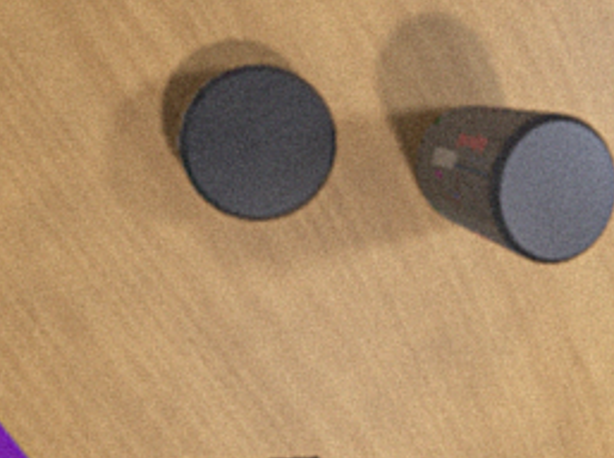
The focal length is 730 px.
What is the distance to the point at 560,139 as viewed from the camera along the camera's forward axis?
1.091 ft

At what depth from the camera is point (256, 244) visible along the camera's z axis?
1.399ft

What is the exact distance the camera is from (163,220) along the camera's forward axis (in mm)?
413

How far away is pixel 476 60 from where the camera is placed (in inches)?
17.01

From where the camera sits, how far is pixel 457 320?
0.462 m

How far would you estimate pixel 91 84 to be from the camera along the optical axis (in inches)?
15.37

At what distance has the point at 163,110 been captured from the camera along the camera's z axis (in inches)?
15.80
